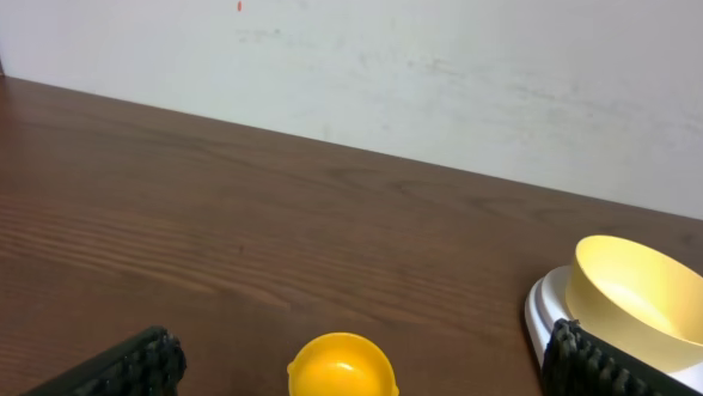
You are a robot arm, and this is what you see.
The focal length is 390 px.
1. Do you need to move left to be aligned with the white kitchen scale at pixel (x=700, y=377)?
no
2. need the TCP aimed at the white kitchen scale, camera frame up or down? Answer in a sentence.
Seen from the hand camera, aiming at the white kitchen scale calls for a shift down.
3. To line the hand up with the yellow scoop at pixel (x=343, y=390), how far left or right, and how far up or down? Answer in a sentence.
Lining the jaws up with the yellow scoop at pixel (x=343, y=390) requires a translation of 1.4 cm to the left and 14.3 cm down.
